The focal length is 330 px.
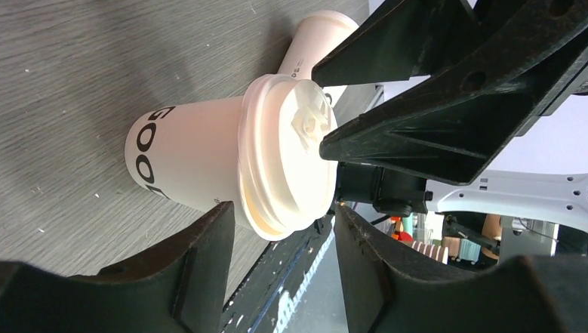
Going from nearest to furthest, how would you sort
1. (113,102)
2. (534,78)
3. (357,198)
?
(534,78), (113,102), (357,198)

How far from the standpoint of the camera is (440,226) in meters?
1.411

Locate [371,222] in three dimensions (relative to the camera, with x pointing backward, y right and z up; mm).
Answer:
(-771, 183, -132)

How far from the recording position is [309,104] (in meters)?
0.182

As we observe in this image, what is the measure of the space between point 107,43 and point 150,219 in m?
0.122

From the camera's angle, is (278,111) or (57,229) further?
(57,229)

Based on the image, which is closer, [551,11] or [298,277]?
[551,11]

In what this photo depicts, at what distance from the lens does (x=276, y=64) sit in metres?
0.367

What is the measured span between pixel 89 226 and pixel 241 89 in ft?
0.592

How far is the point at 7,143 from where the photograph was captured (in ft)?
0.527

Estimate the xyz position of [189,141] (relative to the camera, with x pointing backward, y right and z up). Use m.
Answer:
(-0.174, -0.056, 0.013)

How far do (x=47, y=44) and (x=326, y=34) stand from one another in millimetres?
243

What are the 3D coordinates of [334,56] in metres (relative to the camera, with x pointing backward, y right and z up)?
(-0.194, 0.024, 0.065)

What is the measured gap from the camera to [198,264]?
0.087 meters

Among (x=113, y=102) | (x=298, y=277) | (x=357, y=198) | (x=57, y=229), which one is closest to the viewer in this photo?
(x=57, y=229)

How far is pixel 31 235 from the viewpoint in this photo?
17.3cm

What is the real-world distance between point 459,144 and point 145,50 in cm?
20.6

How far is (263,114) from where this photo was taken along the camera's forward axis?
0.154 metres

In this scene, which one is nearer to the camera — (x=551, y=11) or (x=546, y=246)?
(x=551, y=11)

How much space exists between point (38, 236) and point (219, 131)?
0.119m

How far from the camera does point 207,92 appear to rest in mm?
278

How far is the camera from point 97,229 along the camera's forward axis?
20.5 centimetres

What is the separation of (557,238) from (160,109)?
1.069 m
